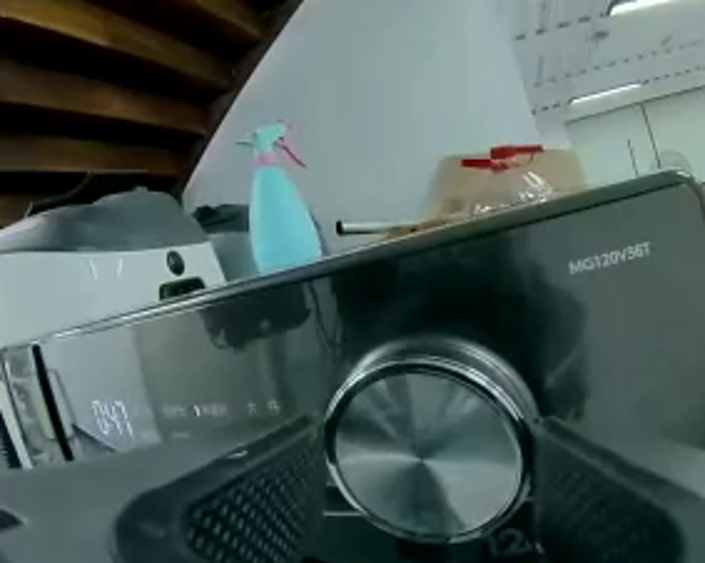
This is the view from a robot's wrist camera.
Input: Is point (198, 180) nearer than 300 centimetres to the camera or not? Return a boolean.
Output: True
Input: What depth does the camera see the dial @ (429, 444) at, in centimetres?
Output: Its depth is about 9.7 centimetres.
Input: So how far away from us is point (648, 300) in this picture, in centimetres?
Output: It's roughly 8.3 centimetres from the lens.
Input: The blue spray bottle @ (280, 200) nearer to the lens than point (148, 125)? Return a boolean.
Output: True
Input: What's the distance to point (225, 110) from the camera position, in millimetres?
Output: 1829 millimetres or so.
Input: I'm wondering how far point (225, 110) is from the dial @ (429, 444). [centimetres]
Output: It's about 207.8 centimetres.
